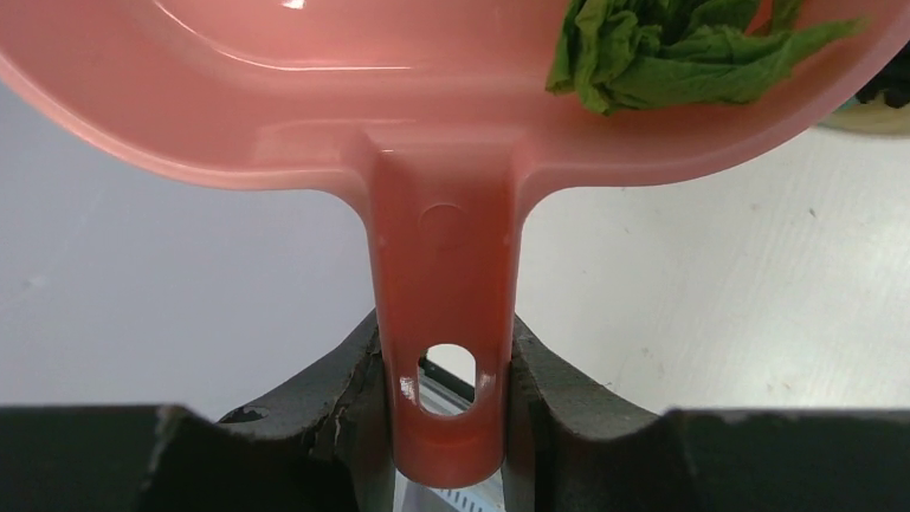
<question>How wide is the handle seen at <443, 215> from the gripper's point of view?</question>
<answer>0.026 m</answer>
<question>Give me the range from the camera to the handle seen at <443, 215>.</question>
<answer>0.093 m</answer>
